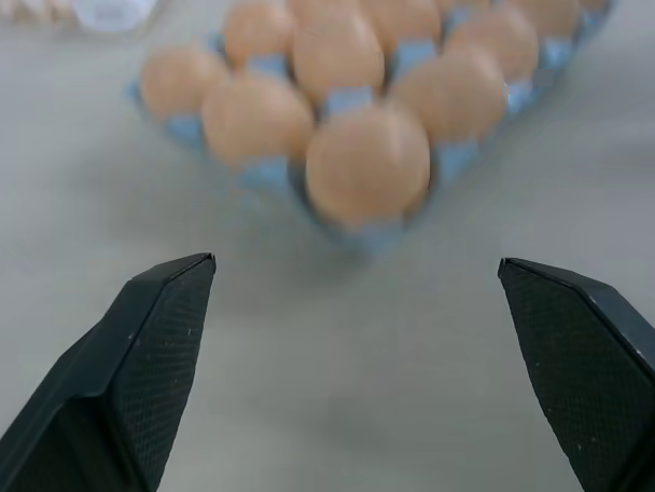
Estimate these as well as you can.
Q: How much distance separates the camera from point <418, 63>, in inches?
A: Its depth is about 6.5 in.
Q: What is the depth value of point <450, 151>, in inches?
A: Its depth is about 6.0 in.
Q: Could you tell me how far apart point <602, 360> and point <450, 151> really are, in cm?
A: About 10.3 cm apart.
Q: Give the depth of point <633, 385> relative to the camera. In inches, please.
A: Roughly 2.3 in from the viewpoint.
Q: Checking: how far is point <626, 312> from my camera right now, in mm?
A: It's about 67 mm away.
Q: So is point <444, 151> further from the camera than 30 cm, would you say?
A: no
